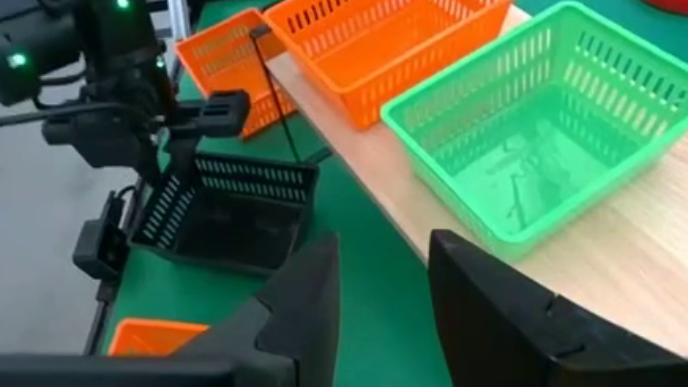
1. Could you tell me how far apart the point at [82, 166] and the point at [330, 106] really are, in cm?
approximately 168.5 cm
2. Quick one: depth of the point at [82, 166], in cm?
approximately 179.0 cm
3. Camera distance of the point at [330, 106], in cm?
approximately 38.0 cm
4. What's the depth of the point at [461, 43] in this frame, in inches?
approximately 13.4 in
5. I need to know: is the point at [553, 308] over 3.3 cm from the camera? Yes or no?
yes
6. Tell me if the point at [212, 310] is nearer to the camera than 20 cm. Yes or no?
no
